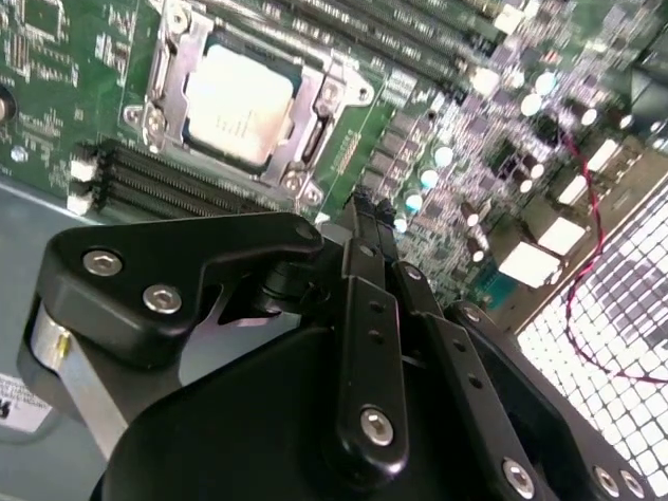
Compare the depth of the spot at pixel (x=539, y=300) and the spot at pixel (x=394, y=244). Which is farther?
spot at pixel (x=539, y=300)

Find the depth of the spot at pixel (x=230, y=65). I need it in mm. Just the number.
175

Estimate the distance that separates the spot at pixel (x=74, y=121) and the spot at pixel (x=434, y=265). I need it in mm. Just the number.
198

